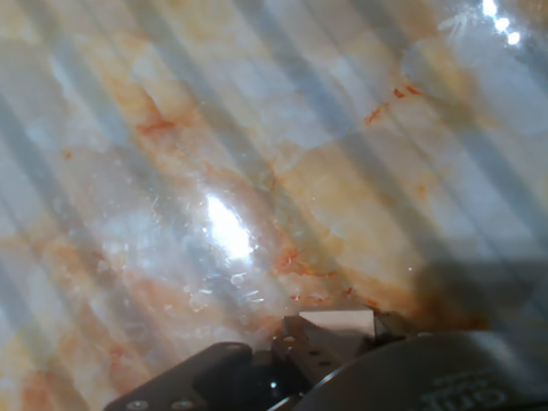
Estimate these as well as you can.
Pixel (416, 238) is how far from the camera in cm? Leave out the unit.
24.2
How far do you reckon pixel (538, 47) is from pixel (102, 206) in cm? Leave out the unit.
22.1
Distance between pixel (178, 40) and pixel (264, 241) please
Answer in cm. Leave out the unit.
11.0
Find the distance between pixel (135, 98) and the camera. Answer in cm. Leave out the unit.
25.7
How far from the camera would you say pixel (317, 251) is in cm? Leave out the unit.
24.4
